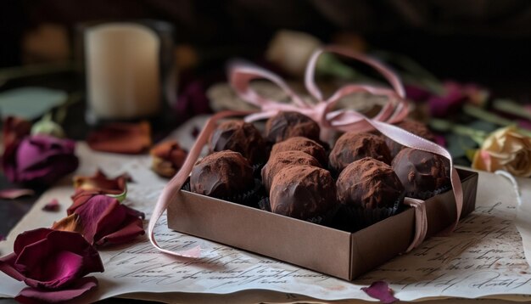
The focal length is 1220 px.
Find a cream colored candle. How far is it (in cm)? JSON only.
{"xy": [122, 70], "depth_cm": 83.5}
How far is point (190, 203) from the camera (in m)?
0.609
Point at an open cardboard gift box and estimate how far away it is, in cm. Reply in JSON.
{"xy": [313, 235], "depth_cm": 56.4}
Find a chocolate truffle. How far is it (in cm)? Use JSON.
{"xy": [303, 193], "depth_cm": 57.3}
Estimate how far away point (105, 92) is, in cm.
84.1
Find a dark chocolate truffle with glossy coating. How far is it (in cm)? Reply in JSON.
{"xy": [369, 184], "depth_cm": 58.1}
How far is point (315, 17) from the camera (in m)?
1.075
